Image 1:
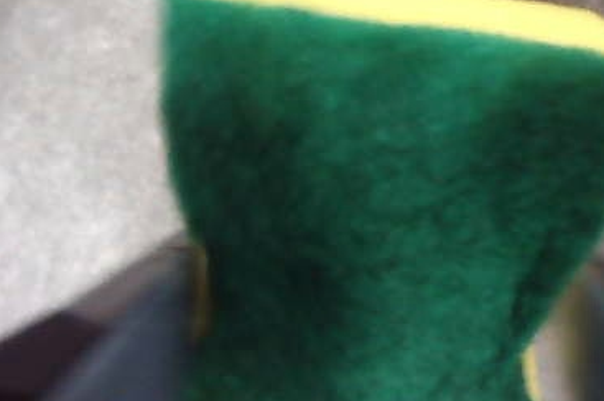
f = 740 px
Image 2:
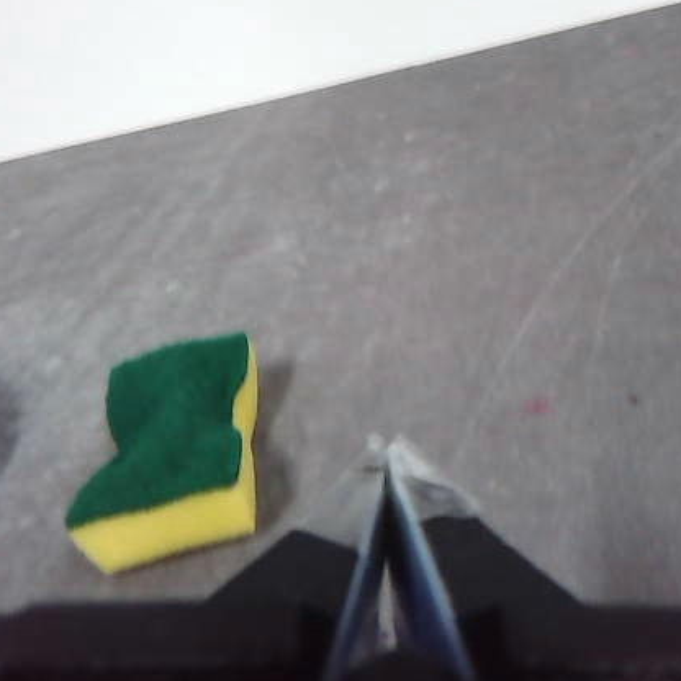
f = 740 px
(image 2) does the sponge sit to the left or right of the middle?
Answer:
Left
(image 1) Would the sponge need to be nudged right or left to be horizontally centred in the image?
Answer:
Left
